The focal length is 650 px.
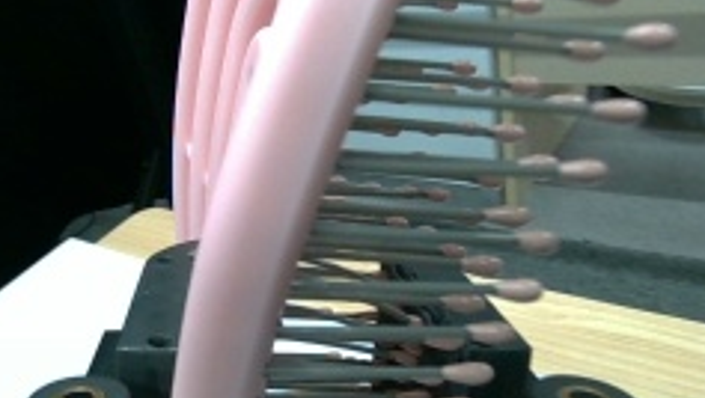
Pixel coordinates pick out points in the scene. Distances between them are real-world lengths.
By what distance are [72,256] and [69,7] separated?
1047 millimetres

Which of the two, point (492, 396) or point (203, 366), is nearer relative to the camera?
point (203, 366)

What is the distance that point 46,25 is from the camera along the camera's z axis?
1.38 meters

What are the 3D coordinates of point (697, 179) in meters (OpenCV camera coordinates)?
(0.772, -0.037, 1.635)

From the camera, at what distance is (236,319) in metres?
0.06

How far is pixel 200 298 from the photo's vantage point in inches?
2.33

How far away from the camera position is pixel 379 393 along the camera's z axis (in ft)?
0.27

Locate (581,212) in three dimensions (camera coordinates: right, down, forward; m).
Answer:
(0.514, 0.036, 1.595)

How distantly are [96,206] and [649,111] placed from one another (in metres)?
1.51

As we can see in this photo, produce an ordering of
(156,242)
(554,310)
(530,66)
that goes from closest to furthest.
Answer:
(554,310)
(156,242)
(530,66)

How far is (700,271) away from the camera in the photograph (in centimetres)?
137.7

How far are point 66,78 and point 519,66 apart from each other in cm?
100.0

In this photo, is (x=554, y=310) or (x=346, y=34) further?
(x=554, y=310)

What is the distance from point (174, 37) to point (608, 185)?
108.6 centimetres

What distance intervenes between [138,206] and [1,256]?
14.94 inches

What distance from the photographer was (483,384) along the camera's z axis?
0.08 m

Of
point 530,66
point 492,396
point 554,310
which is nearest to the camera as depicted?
point 492,396

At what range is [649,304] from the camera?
52.15 inches

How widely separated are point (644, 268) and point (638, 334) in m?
1.06

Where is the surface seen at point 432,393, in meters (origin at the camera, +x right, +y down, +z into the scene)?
(0.010, 0.025, 0.083)

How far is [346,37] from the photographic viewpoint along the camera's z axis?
2.17 inches

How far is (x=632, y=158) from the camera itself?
1754mm
